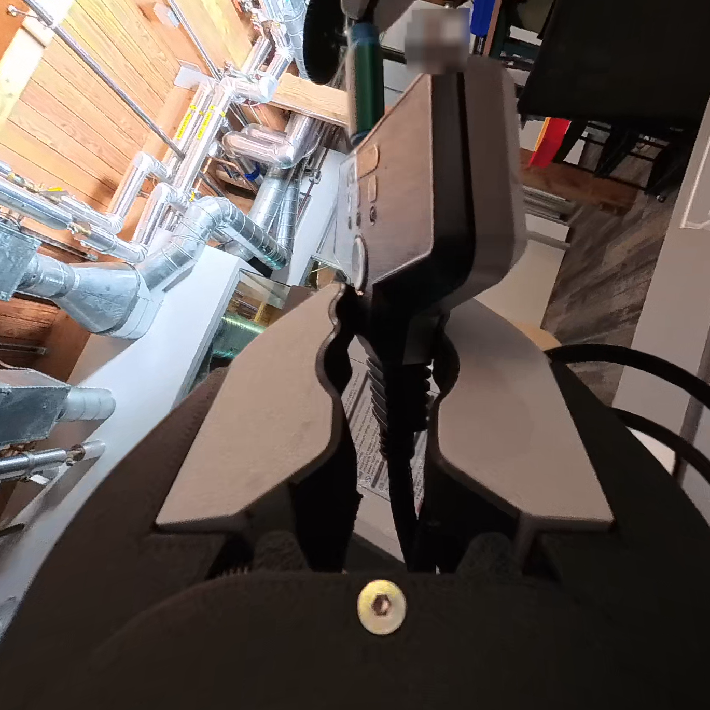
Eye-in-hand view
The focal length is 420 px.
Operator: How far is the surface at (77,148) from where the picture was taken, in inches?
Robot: Around 105.9 in.
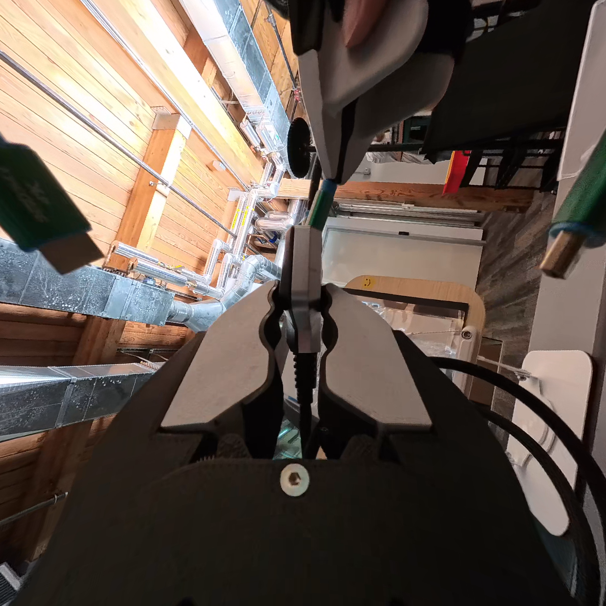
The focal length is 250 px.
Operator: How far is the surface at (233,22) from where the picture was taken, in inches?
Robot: Around 79.0 in.
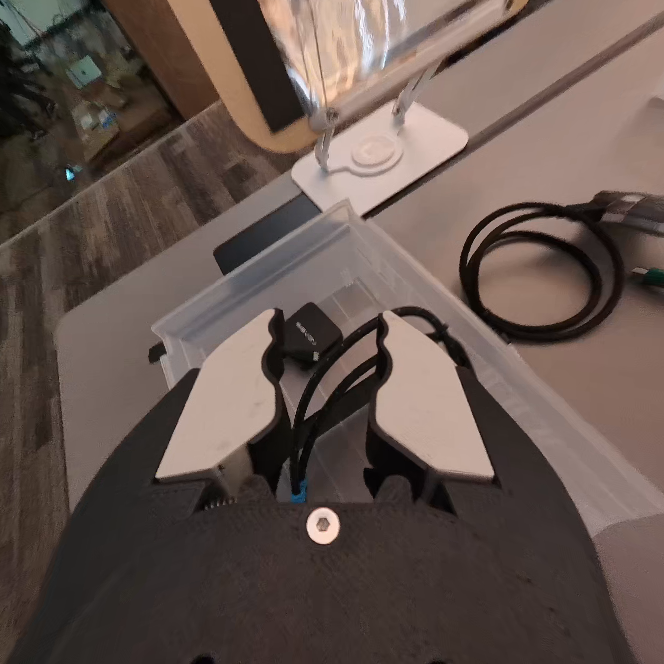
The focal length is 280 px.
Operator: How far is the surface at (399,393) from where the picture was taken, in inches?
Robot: Around 3.2 in.
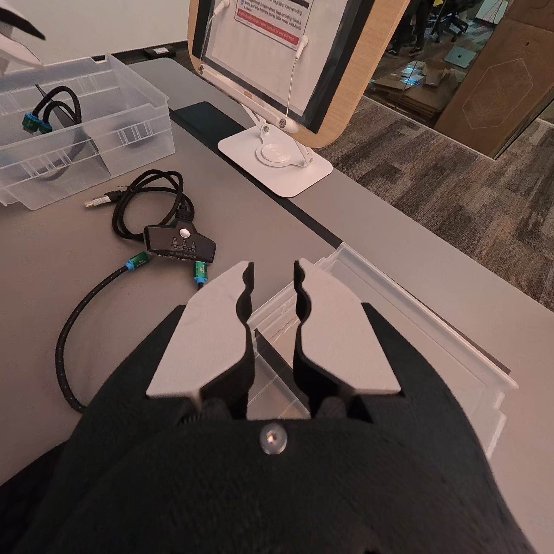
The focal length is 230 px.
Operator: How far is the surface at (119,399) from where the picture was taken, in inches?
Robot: Around 2.4 in.
